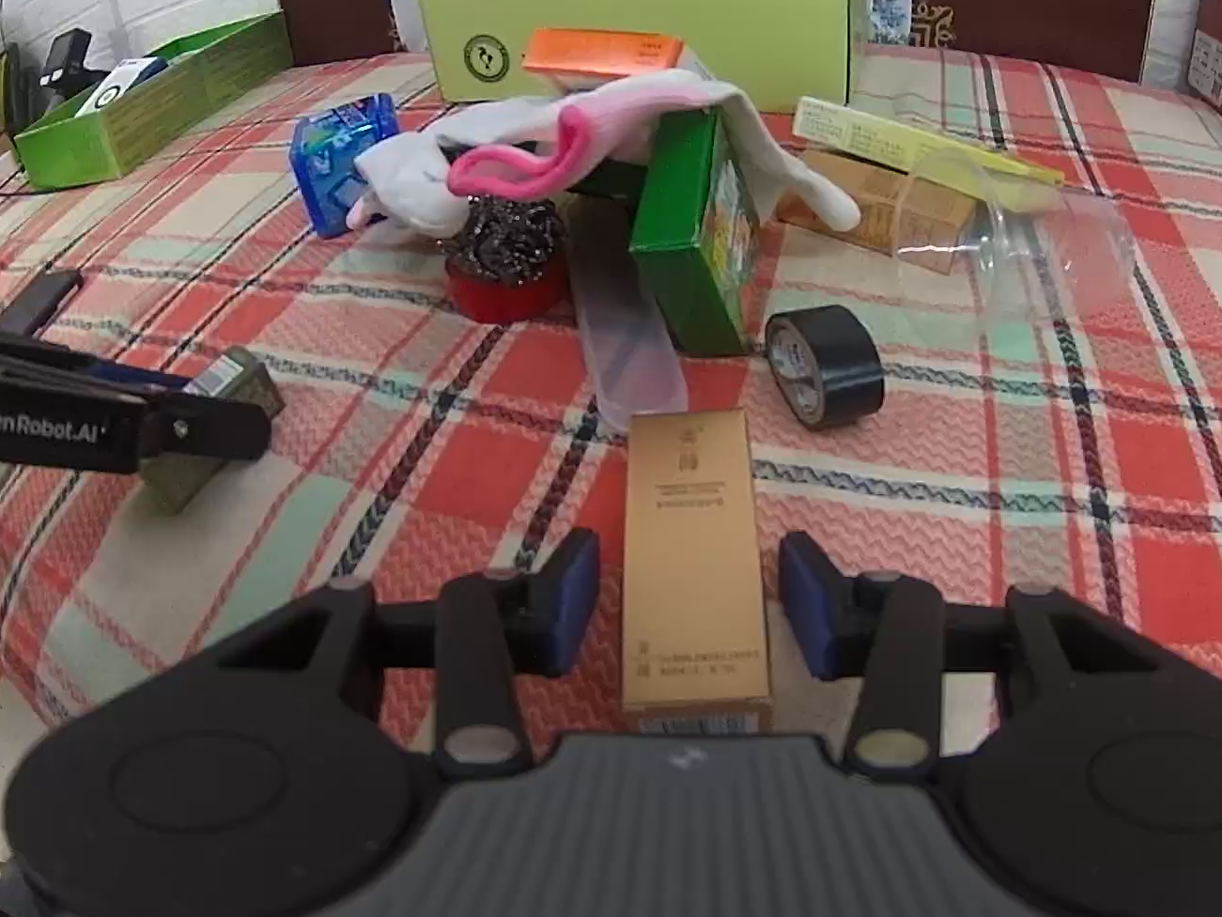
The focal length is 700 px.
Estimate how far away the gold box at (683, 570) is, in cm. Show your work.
True size ~ 2.7 cm
Edge pixels: (623, 570), (761, 570)
Size in the image = 761 - 623 = 138 px
Distance = focal length * true size / size in the image = 700 * 2.7 / 138 = 13.7 cm
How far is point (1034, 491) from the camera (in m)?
0.182
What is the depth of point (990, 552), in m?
0.169
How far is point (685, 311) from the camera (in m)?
0.214
